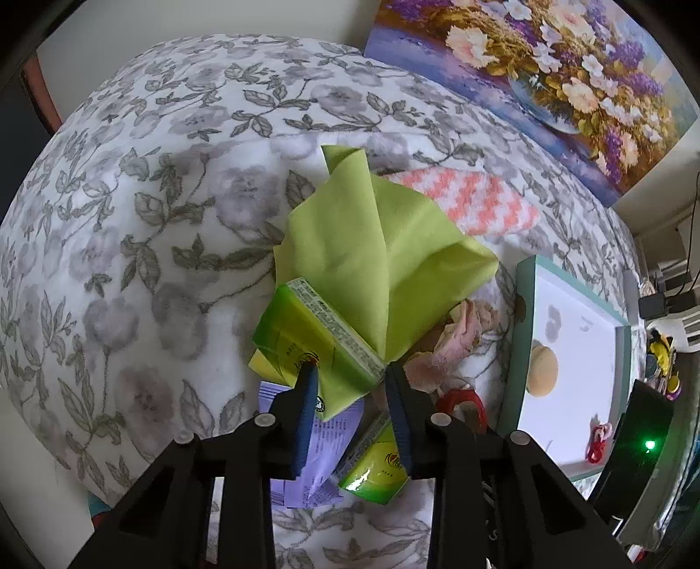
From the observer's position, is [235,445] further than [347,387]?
No

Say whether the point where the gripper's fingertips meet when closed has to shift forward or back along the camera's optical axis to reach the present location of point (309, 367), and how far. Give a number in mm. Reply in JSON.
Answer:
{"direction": "back", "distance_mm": 19}

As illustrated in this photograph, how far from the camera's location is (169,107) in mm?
213

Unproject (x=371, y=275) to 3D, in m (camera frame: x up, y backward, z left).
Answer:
(0.012, -0.132, -0.011)

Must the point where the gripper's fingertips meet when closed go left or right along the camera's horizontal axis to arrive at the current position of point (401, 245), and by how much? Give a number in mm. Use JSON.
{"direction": "right", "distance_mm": 30}

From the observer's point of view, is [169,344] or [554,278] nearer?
[169,344]

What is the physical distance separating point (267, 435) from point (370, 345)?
0.254ft

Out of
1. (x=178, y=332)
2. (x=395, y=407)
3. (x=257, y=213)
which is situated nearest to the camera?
(x=395, y=407)

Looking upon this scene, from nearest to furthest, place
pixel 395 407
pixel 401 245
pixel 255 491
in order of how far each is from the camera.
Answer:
pixel 255 491, pixel 395 407, pixel 401 245

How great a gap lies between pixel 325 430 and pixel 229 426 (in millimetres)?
75

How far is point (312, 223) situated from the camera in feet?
0.459

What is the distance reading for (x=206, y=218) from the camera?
0.191 metres

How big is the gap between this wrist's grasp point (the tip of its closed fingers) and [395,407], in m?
0.040

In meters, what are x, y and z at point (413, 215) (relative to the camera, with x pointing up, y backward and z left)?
(0.047, -0.139, -0.035)

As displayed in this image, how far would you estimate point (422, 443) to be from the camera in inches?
2.76

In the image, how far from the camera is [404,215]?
140 millimetres

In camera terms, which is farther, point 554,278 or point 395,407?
point 554,278

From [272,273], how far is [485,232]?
0.151 m

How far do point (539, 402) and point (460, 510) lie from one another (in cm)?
24.4

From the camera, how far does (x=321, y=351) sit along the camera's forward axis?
12.0 centimetres

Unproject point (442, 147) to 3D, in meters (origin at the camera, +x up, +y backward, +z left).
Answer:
(0.170, -0.251, -0.103)

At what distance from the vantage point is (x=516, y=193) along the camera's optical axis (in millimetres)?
156

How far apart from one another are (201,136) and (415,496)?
15.38 inches

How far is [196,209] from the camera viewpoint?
0.627 feet

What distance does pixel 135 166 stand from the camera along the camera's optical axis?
0.580 feet

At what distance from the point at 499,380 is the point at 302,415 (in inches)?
7.87

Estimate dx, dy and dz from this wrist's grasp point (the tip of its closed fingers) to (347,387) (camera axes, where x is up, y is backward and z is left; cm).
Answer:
(-0.5, 1.1, 0.0)
